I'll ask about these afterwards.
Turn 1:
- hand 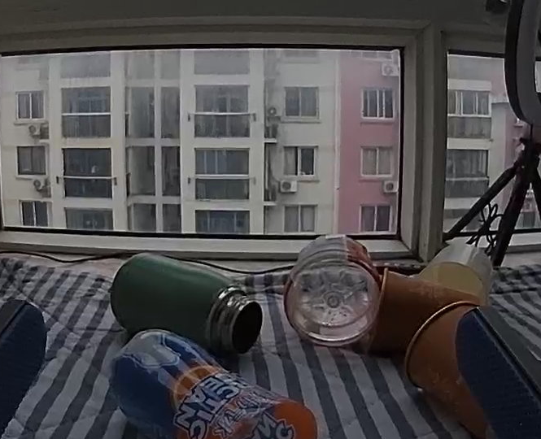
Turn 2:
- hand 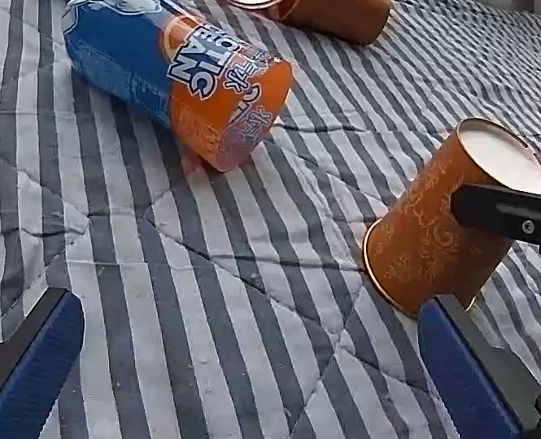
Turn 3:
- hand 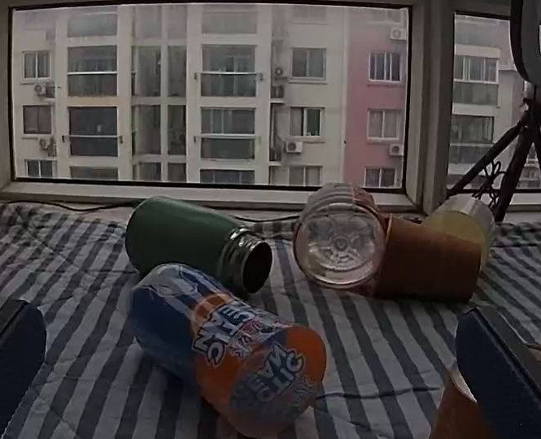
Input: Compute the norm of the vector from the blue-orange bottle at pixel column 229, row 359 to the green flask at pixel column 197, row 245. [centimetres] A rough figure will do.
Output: 19cm or so.
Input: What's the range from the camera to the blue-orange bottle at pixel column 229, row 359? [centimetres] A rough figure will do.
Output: Maybe 24cm.
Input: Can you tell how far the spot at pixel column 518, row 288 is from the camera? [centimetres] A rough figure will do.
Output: 44cm, roughly.
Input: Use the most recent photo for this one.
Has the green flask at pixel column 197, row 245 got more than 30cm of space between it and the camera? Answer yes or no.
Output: yes
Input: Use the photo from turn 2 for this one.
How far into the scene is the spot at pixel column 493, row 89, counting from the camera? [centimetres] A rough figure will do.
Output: It's roughly 48cm from the lens.
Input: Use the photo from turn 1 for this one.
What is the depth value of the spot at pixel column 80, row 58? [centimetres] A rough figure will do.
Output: Looks like 69cm.
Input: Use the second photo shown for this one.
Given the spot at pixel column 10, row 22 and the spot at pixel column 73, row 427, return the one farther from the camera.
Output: The farther one is the spot at pixel column 10, row 22.
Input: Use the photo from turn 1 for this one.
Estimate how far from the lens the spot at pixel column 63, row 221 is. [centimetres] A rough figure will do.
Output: Maybe 75cm.
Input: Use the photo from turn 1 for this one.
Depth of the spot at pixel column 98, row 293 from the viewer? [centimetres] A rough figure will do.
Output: It's 52cm away.
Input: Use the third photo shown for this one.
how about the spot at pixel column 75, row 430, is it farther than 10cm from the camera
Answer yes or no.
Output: yes
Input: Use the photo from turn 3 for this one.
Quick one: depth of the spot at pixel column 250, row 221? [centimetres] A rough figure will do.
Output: Close to 68cm.
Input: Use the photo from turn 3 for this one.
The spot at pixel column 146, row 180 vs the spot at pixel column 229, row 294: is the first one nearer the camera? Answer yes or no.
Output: no
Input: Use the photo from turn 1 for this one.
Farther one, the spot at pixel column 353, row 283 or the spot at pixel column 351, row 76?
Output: Probably the spot at pixel column 351, row 76.
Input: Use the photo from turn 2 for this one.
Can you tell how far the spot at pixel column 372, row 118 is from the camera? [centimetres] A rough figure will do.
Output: 36cm, roughly.
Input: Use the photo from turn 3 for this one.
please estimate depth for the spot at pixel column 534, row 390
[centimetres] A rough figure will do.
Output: 8cm.
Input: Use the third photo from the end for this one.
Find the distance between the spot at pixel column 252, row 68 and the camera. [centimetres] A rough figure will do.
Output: 70cm from the camera.
